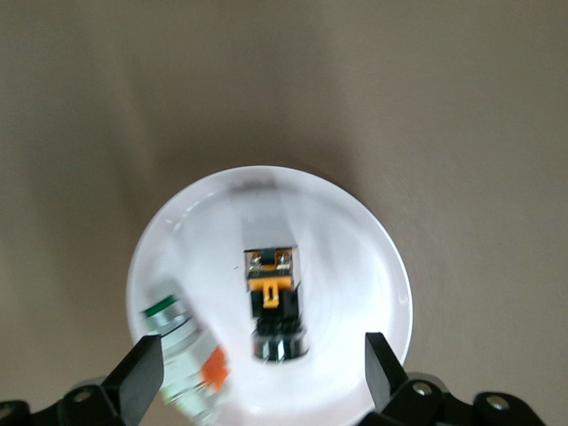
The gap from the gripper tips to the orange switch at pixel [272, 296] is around 3.7 cm.
